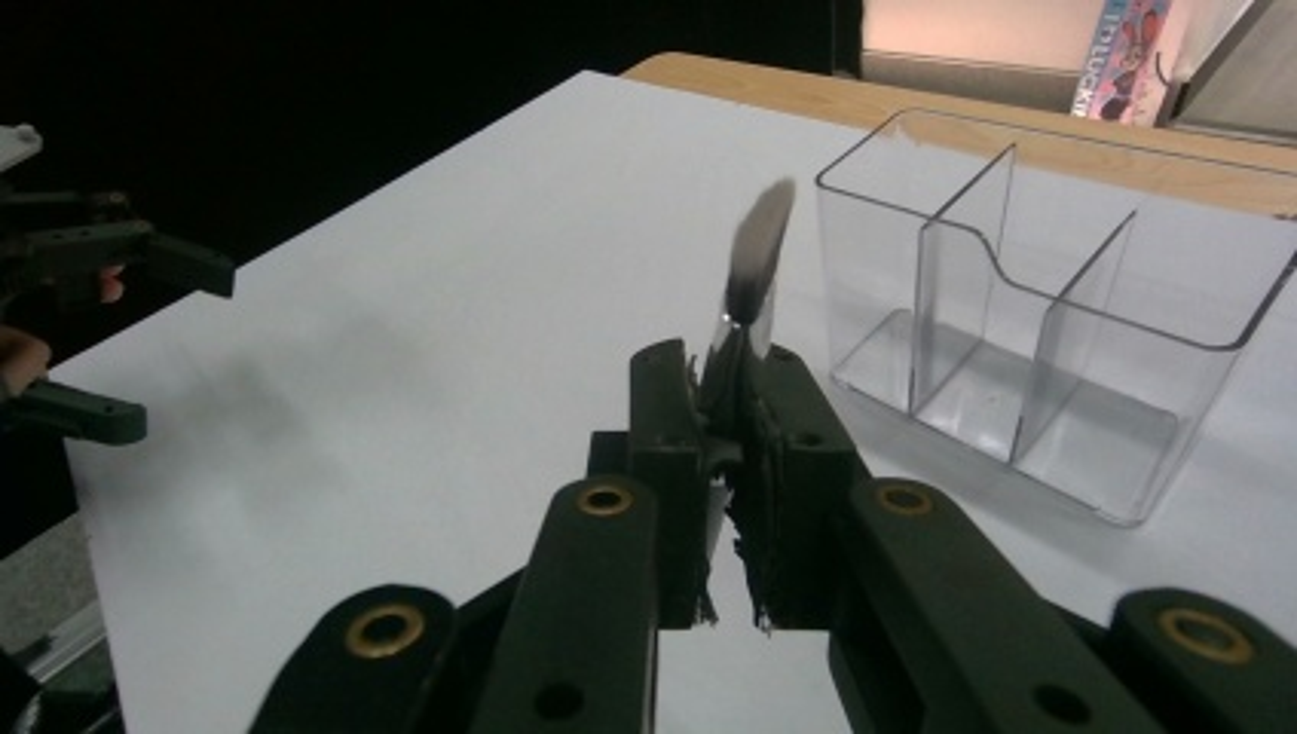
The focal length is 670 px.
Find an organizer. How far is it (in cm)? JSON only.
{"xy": [1014, 237], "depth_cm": 25.4}
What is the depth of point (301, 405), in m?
0.38
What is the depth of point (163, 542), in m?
0.33
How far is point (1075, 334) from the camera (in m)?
0.19
